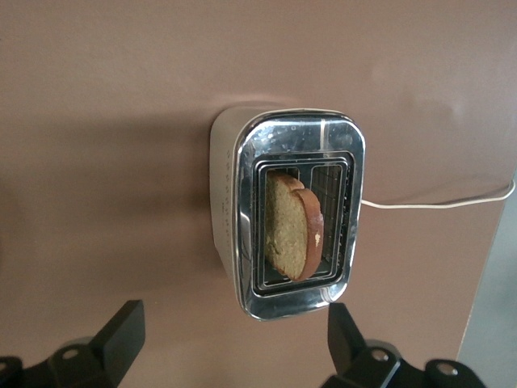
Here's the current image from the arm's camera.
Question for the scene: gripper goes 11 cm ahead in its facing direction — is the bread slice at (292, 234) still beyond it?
yes
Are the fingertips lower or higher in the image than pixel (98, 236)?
lower
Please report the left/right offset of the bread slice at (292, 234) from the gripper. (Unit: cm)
right 4.5 cm
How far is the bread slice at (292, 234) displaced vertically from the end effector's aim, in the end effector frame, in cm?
up 0.1 cm
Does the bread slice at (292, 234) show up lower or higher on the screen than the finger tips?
higher
